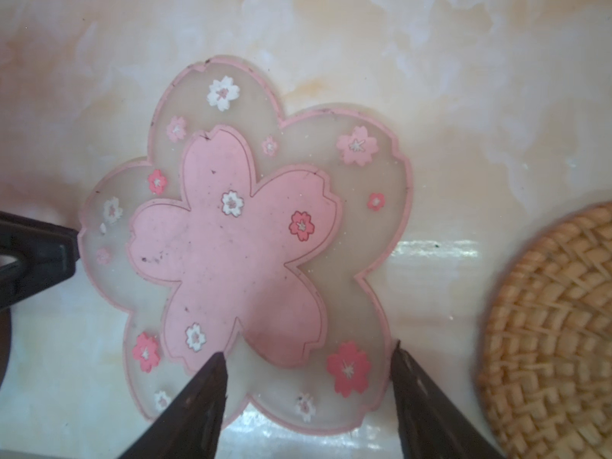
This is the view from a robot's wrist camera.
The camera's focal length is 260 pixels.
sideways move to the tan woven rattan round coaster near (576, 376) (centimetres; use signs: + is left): -8.7
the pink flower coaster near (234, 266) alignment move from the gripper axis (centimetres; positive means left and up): 3.0, 2.1
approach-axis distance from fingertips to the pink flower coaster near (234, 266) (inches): 1.1
